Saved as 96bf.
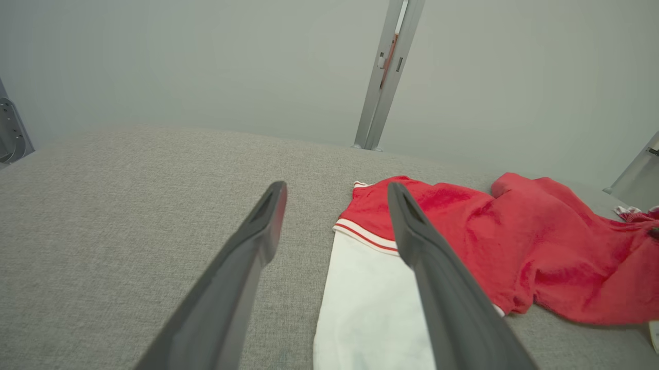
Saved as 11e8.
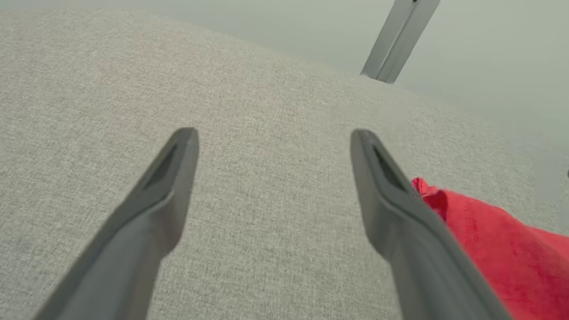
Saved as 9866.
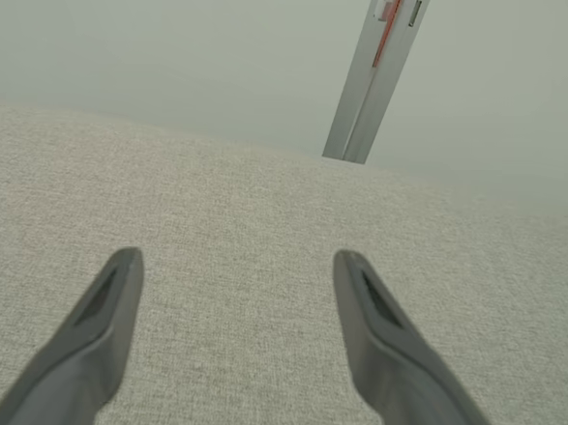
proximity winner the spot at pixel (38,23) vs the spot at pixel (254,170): the spot at pixel (254,170)
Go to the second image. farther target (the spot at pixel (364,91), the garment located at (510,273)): the spot at pixel (364,91)
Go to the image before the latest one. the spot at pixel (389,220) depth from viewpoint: 81 mm
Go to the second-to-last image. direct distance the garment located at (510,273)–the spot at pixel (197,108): 243 mm
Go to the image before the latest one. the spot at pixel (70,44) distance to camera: 330 mm
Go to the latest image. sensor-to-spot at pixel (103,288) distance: 87 mm
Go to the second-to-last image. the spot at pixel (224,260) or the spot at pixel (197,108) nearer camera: the spot at pixel (224,260)
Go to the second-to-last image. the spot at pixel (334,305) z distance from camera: 221 mm
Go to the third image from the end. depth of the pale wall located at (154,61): 609 mm
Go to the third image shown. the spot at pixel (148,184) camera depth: 337 mm
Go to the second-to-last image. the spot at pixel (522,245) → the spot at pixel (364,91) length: 243 mm
